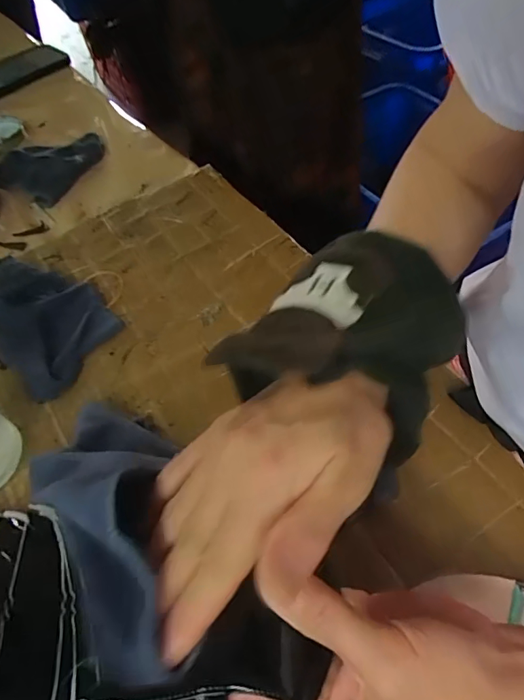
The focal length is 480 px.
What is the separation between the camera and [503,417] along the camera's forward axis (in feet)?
0.985

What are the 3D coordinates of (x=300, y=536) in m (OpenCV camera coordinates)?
(0.014, 0.069, 0.176)

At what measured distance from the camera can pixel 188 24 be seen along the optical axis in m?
0.795

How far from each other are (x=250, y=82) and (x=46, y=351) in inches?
31.83

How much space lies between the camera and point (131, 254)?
46.8cm

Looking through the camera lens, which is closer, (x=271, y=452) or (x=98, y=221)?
(x=271, y=452)

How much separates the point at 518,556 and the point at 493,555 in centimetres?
1.6

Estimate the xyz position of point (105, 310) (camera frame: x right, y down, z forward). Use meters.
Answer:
(-0.140, -0.035, 0.426)

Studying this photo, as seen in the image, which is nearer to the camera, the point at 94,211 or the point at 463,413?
the point at 463,413

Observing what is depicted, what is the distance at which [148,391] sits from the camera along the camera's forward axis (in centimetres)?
38.2

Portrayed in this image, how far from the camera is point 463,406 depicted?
0.343 metres

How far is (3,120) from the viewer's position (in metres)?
0.633

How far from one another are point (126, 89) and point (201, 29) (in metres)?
1.399

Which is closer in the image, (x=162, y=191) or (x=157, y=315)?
(x=157, y=315)

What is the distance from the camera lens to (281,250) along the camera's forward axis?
46.4 centimetres

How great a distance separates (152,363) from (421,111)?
4.748 ft

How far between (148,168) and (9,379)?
31.6cm

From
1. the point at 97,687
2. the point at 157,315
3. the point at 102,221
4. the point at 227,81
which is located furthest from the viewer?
the point at 227,81

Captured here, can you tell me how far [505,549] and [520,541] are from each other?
1.2 cm

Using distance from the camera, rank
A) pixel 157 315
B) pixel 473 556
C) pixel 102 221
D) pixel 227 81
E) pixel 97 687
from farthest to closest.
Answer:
pixel 227 81
pixel 102 221
pixel 157 315
pixel 473 556
pixel 97 687

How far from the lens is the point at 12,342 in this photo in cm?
38.7

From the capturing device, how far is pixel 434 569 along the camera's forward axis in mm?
291

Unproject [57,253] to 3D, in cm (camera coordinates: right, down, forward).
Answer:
(-20.5, -9.6, 47.9)
